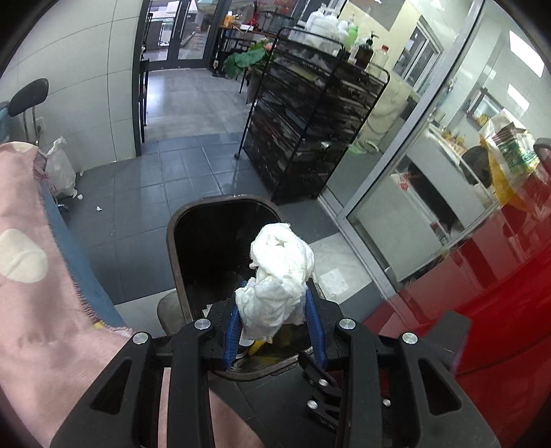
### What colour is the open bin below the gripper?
The open bin is black.

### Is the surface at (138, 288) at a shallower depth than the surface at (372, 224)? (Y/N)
Y

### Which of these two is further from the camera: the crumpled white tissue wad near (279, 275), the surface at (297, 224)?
the surface at (297, 224)

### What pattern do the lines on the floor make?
A grid of tiles

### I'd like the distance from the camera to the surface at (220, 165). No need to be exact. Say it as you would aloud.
one hundred twenty-two centimetres

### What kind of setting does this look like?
It looks like an indoor room with a tiled floor, a shelf rack and a covered table or bed.

